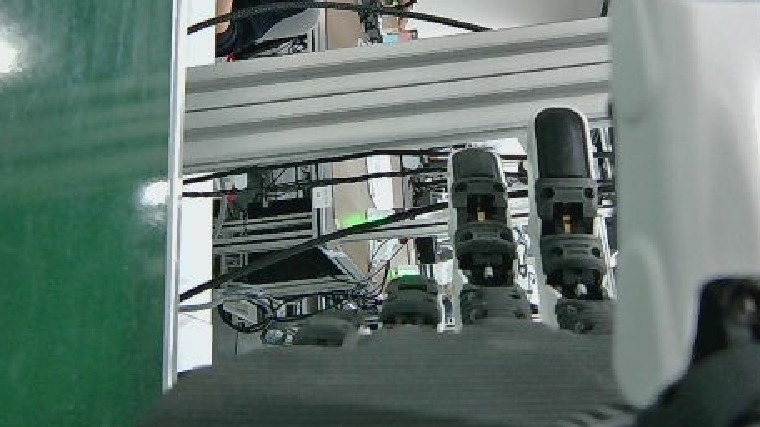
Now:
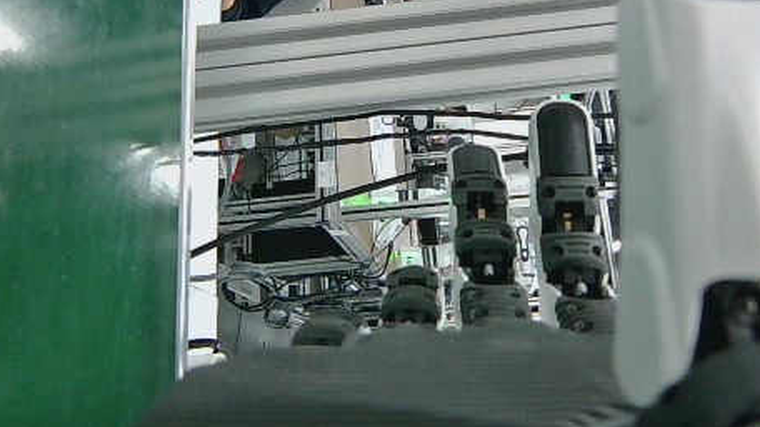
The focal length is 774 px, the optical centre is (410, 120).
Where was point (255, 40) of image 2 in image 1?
[249, 81]
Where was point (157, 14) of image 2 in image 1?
[149, 71]
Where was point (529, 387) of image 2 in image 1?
on the gripper
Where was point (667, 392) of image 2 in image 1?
on the gripper
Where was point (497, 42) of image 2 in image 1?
[491, 82]
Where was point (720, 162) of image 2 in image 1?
moved
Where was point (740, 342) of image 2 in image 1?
on the gripper
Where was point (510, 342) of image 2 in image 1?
on the gripper
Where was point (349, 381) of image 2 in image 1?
on the gripper
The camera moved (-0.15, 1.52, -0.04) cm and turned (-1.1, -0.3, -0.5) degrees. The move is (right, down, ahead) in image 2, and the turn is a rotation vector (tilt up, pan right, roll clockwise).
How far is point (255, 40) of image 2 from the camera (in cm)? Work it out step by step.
Match in image 1: (249, 81)
Lens distortion: small
With the camera's turn undone = (249, 81) rotated by (1.1, 0.3, 0.5) degrees = (253, 65)
Parallax in y = 65 - 40 = 25 px
Pixels from centre = 65 - 120 = -55 px
Depth = (focal length × move down - pixels from centre × move ahead) / parallax = (774 × 1.52 - (-55) × (-0.04)) / 25 = (1176.48 - 2.2) / 25 = 1174.28 / 25 = 47.0 cm
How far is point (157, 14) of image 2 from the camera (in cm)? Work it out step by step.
Match in image 1: (149, 71)
Lens distortion: small
With the camera's turn undone = (149, 71) rotated by (1.1, 0.3, 0.5) degrees = (154, 54)
Parallax in y = 54 - 14 = 40 px
Pixels from centre = 54 - 120 = -66 px
Depth = (focal length × move down - pixels from centre × move ahead) / parallax = (774 × 1.52 - (-66) × (-0.04)) / 40 = (1176.48 - 2.64) / 40 = 1173.84 / 40 = 29.3 cm
